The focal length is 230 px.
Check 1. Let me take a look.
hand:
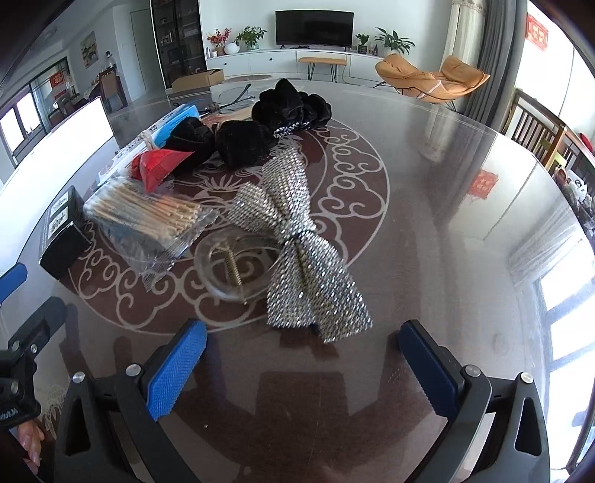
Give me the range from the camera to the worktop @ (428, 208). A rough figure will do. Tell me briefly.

The worktop @ (428, 208) sits about 180 mm away.

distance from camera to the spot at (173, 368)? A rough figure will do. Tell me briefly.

Looks like 78 mm.

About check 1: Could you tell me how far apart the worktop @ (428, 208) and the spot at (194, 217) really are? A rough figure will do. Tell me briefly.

Close to 200 mm.

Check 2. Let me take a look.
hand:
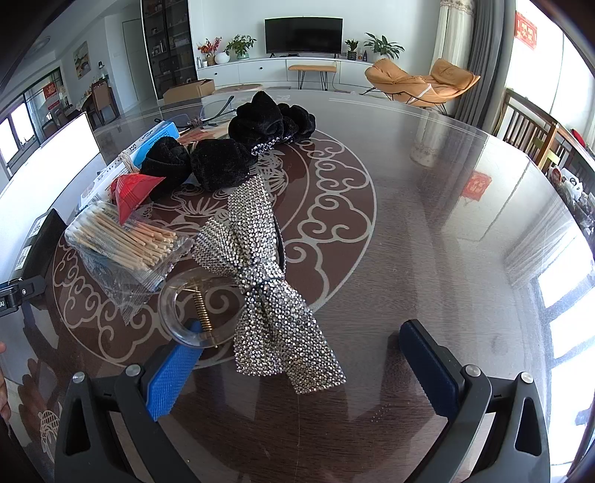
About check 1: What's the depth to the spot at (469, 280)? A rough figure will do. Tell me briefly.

Approximately 140 mm.

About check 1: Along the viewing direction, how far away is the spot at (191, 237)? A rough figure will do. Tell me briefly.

It's 158 mm away.

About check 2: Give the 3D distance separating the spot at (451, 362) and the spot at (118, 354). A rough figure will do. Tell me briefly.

Roughly 177 mm.

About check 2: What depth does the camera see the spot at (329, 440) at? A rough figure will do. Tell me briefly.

89 mm from the camera.

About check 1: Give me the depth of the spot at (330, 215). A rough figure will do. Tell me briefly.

Roughly 174 mm.

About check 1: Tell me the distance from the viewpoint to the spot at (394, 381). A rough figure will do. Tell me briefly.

About 106 mm from the camera.

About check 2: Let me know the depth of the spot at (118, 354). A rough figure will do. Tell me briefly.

Its depth is about 100 mm.

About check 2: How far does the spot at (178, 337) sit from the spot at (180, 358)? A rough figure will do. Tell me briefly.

They're about 12 mm apart.

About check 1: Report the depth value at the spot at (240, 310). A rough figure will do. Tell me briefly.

It's 132 mm away.

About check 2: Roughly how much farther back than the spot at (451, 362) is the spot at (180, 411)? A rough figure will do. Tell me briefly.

The spot at (180, 411) is farther by 26 mm.

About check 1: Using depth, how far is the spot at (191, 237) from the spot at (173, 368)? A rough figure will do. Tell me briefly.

Looks like 103 mm.

